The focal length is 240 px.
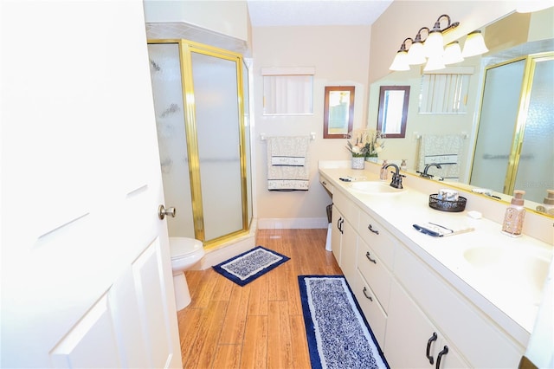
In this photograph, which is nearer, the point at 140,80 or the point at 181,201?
the point at 140,80

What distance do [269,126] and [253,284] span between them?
5.79 ft

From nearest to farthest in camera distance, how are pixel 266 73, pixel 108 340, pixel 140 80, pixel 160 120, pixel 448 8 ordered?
pixel 108 340 < pixel 140 80 < pixel 448 8 < pixel 160 120 < pixel 266 73

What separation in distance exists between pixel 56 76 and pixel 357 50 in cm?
292

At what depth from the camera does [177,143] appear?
2123 mm

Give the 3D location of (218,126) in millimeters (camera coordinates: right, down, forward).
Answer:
(-571, -571, 2301)

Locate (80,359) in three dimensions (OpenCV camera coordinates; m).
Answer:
(-0.44, 0.39, 0.53)

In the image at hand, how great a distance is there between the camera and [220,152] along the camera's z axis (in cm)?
237

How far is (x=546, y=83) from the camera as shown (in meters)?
0.93

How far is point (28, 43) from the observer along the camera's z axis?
42cm

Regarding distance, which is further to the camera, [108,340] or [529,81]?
[529,81]

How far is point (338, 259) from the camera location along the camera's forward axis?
6.98 ft

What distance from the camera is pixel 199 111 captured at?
215 cm

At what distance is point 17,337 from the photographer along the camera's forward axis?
40cm

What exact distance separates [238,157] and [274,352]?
1.76 m

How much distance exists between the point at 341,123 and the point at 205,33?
67.8 inches

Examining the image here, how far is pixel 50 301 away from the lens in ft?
1.51

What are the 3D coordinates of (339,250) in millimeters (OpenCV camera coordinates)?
(546, 576, 2049)

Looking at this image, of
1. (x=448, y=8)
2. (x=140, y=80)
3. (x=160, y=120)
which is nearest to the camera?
(x=140, y=80)

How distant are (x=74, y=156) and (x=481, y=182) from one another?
5.66 ft

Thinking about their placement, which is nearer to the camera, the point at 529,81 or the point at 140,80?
the point at 140,80

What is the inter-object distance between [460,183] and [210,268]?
6.76ft

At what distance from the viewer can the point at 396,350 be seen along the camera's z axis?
3.62ft
